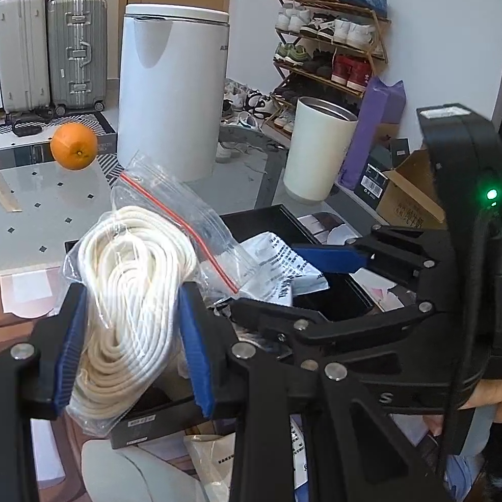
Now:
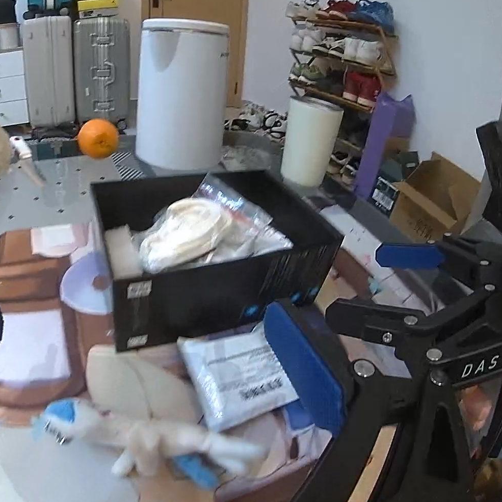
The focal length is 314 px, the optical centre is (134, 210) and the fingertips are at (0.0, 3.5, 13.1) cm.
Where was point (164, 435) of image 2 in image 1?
out of view
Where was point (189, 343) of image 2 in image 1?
[196, 441]
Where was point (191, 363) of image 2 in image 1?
[200, 461]
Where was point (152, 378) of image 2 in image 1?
[155, 474]
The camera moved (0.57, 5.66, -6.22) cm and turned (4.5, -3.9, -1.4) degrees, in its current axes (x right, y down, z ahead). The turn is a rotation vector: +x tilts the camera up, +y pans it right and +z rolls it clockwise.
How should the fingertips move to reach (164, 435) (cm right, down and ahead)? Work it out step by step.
Match in image 1: out of view, so can't triangulate
Depth by eye ≈ 12.4 cm
Right of the camera ≈ 1.5 cm
Down from the camera ≈ 11.0 cm
From the fingertips = (right, down, depth) - fingertips = (1.5, 11.0, 12.4) - (0.0, 3.5, 13.1) = (1.5, 7.5, -0.7) cm
Between the fingers? no
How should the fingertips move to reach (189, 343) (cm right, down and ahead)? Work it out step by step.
Match in image 1: (196, 441)
Lens distortion: too large to triangulate
Depth by eye ≈ 19.1 cm
Right of the camera ≈ 3.6 cm
Down from the camera ≈ 8.8 cm
From the fingertips = (right, down, depth) - fingertips = (3.6, 8.8, 19.1) - (0.0, 3.5, 13.1) = (3.6, 5.3, 6.0) cm
Between the fingers? no
